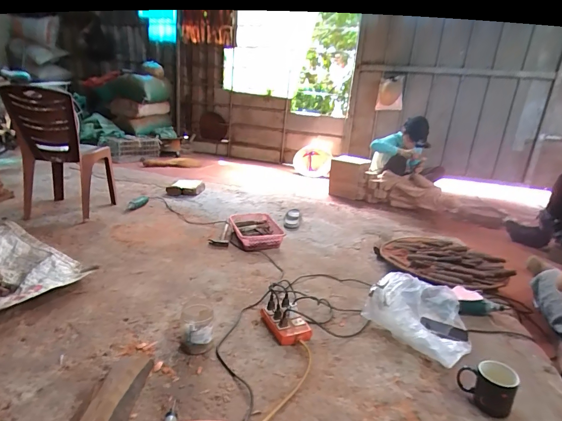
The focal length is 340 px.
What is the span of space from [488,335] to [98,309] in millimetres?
1194

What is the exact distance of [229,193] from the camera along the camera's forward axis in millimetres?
2191

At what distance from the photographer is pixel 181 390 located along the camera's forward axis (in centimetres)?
79.1

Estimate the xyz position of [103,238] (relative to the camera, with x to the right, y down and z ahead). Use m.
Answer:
(-0.775, 0.122, 1.445)

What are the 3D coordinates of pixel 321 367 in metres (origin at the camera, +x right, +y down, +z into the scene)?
(0.107, 0.422, 0.904)

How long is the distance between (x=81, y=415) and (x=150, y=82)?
201.5cm

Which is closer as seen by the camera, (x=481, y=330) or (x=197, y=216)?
(x=481, y=330)

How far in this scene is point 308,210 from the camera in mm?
2106

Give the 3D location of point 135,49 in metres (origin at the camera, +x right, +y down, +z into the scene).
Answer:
(-0.899, -0.998, 2.053)

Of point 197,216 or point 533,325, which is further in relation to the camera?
point 197,216

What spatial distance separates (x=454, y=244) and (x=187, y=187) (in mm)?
1481

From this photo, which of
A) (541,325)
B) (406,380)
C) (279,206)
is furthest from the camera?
(279,206)

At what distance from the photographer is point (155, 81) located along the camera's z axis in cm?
223.1

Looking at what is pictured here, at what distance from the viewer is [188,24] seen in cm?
184.6

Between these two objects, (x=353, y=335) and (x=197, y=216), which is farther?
(x=197, y=216)

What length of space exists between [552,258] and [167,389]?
1.82 m

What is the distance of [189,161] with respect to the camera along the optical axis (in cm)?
264.1

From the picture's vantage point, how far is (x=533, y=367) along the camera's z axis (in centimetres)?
91.0

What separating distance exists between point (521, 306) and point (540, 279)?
0.385 ft

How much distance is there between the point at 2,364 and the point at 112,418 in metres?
0.34

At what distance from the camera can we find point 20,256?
1.15 meters

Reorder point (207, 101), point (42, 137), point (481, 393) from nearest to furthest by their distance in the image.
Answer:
point (481, 393), point (42, 137), point (207, 101)

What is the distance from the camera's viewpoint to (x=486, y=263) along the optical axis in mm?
1375
